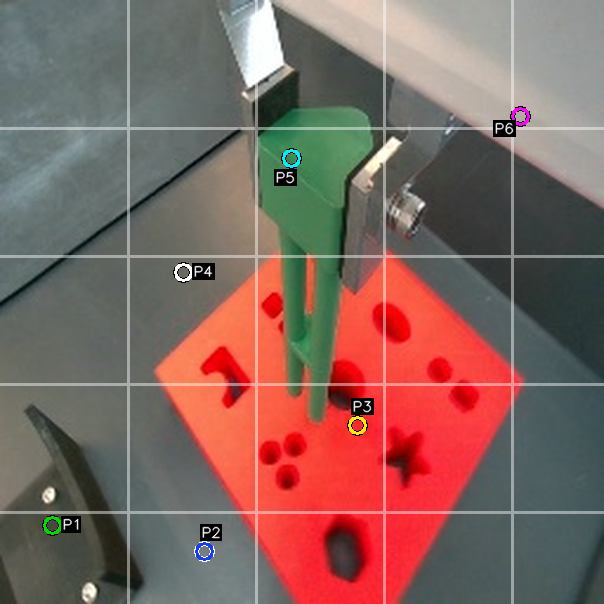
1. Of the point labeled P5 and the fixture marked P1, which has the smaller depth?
The point labeled P5.
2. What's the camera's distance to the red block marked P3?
0.300 m.
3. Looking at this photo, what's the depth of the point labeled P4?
0.426 m.
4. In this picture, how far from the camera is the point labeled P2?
0.305 m.
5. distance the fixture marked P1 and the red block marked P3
0.261 m.
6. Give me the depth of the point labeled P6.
0.063 m.
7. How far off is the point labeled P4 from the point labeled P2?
0.225 m.
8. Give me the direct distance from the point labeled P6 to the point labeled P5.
0.078 m.
